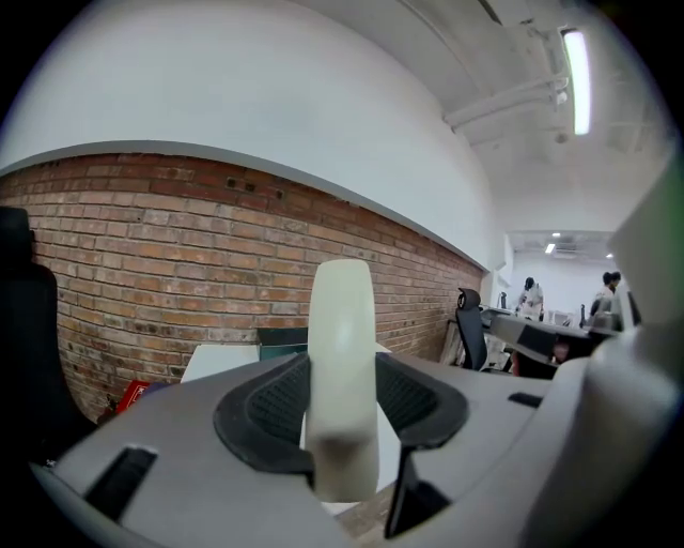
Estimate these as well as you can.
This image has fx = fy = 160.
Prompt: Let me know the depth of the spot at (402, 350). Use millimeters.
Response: About 1112 mm

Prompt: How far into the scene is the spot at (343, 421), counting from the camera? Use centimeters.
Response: About 9.2 cm

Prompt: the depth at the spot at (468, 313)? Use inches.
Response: About 42.6 in

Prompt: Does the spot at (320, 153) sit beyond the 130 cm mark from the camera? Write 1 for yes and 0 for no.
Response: 0

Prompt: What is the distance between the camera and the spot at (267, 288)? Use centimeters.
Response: About 61.7 cm

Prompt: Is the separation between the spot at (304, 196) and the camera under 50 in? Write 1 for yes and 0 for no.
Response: 1

